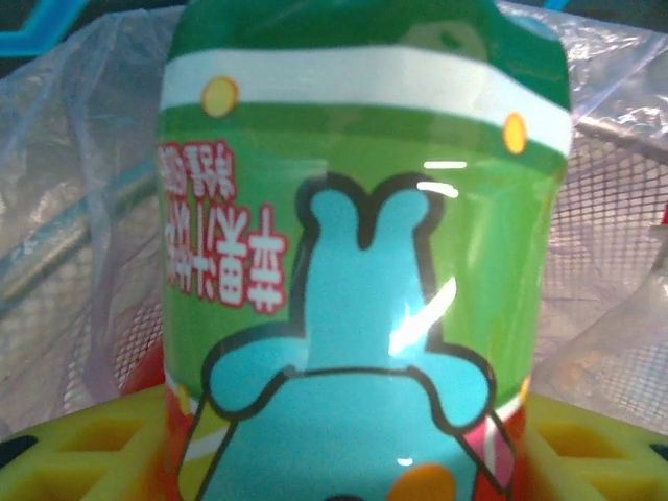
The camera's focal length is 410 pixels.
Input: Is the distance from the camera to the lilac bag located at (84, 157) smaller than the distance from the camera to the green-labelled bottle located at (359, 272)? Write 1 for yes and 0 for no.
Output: 0
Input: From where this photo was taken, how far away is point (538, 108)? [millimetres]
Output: 59 mm
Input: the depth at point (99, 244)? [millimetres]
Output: 190 mm
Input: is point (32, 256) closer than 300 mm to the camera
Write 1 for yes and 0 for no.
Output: 1
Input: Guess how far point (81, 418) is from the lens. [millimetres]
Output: 69 mm
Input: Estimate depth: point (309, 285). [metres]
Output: 0.053 m
